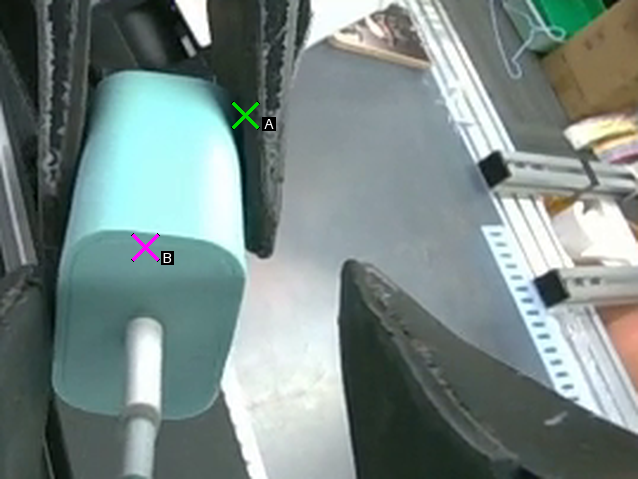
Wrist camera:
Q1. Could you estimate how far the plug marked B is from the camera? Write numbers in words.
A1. thirteen centimetres

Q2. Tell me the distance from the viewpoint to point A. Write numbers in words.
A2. fifteen centimetres

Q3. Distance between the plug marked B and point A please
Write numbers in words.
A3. four centimetres

